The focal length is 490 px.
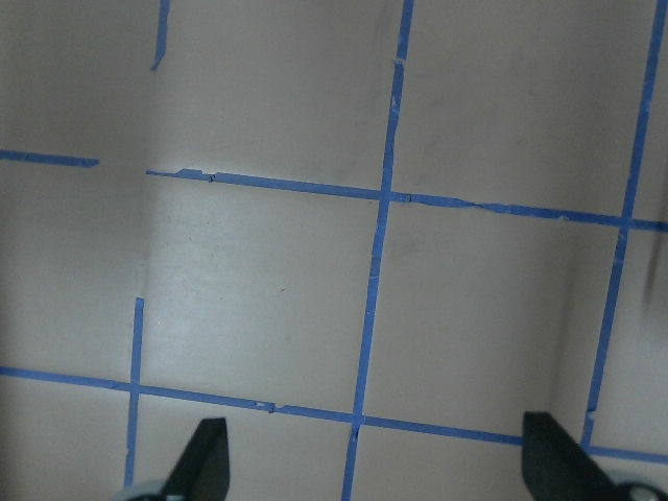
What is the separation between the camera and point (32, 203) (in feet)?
1.71

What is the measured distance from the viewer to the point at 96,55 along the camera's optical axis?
1.634ft

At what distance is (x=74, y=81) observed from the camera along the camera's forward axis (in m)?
0.50

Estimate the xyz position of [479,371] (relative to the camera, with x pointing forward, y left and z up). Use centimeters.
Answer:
(50.2, -14.8, -12.5)

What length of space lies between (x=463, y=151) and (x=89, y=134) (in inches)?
15.22

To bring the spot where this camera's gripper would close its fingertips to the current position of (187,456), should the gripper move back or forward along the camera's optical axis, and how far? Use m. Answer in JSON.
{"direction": "back", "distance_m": 0.039}

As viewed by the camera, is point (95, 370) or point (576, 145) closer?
point (576, 145)

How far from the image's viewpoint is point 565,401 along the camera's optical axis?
499mm

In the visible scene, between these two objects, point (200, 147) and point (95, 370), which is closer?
point (200, 147)

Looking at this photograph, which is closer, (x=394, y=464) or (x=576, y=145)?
(x=576, y=145)

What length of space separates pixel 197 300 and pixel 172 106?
0.20m

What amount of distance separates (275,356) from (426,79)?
1.057 ft

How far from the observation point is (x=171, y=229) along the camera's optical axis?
1.678 feet

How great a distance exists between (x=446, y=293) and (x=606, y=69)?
0.868 feet

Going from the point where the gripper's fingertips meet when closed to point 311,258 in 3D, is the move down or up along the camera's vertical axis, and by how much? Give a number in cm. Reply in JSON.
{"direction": "up", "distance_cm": 5.0}

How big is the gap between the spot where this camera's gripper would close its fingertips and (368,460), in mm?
399

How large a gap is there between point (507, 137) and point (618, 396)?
287 mm

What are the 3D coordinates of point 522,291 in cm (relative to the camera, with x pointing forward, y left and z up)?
(49.1, -18.8, -4.2)

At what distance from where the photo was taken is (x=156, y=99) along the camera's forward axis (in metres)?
0.50

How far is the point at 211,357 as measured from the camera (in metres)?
0.52

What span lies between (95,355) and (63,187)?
185 mm

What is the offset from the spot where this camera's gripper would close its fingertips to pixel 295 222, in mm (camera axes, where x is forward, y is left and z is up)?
(341, 53, 86)

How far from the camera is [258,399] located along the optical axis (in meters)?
0.52

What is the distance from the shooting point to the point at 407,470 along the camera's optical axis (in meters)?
0.52

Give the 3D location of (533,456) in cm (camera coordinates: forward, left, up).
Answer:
(13.6, -5.6, -5.8)
